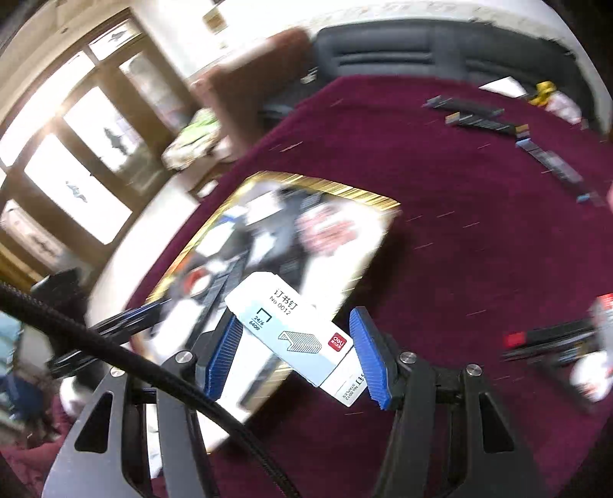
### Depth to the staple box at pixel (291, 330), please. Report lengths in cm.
approximately 11.3 cm

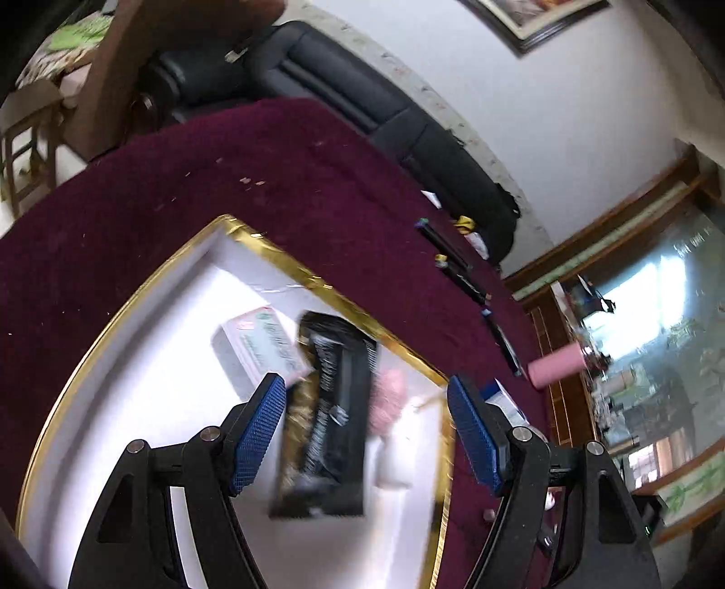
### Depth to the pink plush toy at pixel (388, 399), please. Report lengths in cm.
approximately 17.7 cm

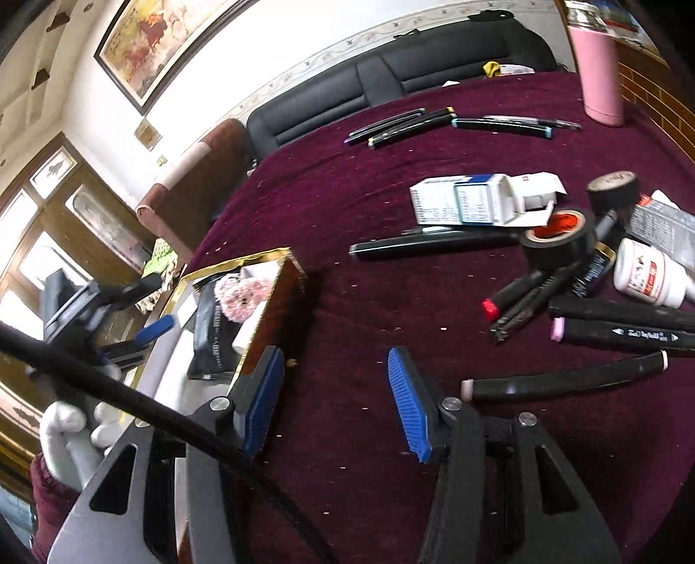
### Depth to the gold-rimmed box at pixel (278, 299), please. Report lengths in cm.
approximately 23.3 cm

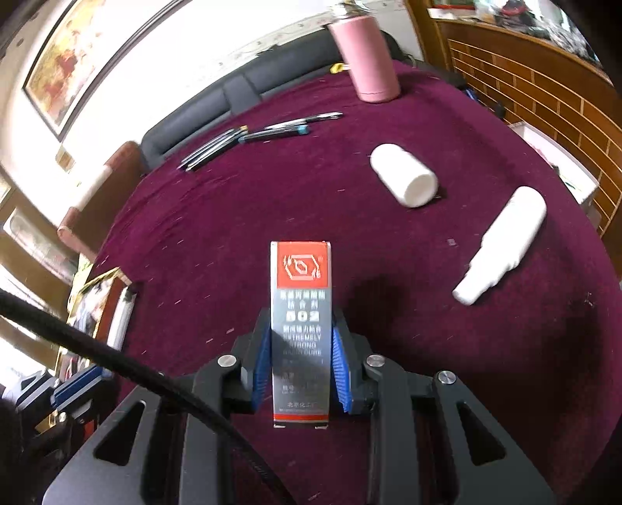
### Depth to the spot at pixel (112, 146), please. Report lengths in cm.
approximately 148.8 cm

